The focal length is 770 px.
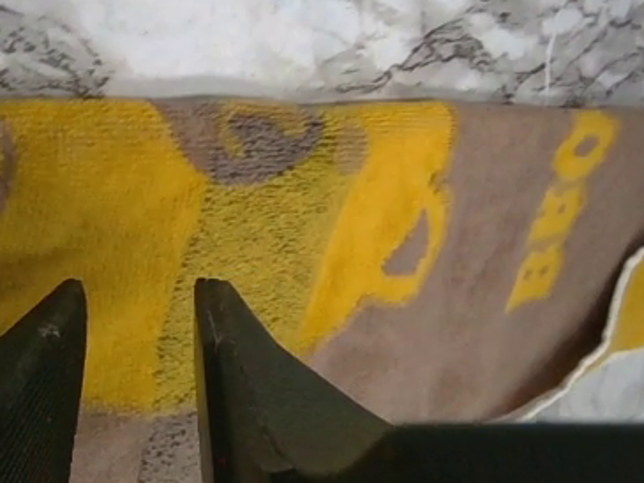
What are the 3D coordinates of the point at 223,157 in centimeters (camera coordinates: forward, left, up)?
(16.5, 2.2, 1.8)

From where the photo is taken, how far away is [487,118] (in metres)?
0.239

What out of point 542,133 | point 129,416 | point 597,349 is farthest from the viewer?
point 597,349

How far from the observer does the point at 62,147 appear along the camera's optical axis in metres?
0.138

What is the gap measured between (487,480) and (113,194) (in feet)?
0.414

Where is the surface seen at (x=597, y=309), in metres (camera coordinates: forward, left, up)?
(0.359, -0.116, -0.029)

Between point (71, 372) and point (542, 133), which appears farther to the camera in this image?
point (542, 133)

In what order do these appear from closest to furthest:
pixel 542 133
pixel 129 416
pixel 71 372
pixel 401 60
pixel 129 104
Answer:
pixel 71 372
pixel 129 104
pixel 129 416
pixel 401 60
pixel 542 133

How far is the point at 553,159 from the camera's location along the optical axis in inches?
10.85

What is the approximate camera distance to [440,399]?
288 mm

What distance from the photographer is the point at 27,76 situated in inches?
5.49

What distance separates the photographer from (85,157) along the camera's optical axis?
14.2cm

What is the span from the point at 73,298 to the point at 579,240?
24.0 cm

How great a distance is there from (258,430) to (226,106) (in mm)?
104

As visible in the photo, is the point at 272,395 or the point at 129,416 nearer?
the point at 272,395

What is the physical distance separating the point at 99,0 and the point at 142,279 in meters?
0.060

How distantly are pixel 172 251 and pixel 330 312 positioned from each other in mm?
65

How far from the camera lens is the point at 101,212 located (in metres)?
0.149

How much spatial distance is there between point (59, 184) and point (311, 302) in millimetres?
88

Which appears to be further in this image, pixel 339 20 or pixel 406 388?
pixel 406 388

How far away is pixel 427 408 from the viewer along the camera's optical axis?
28.3 cm

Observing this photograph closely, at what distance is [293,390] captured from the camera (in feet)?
0.301

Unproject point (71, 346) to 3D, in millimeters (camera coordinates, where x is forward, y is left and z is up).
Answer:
(120, 40, -17)
